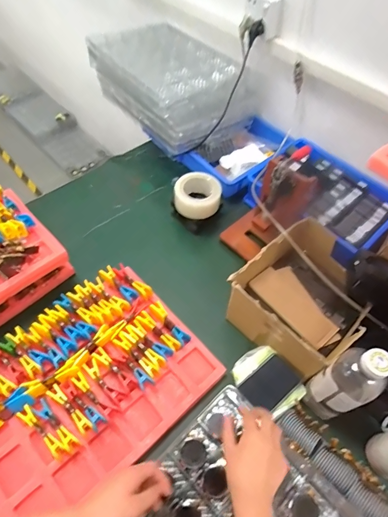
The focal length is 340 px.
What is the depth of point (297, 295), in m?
0.651
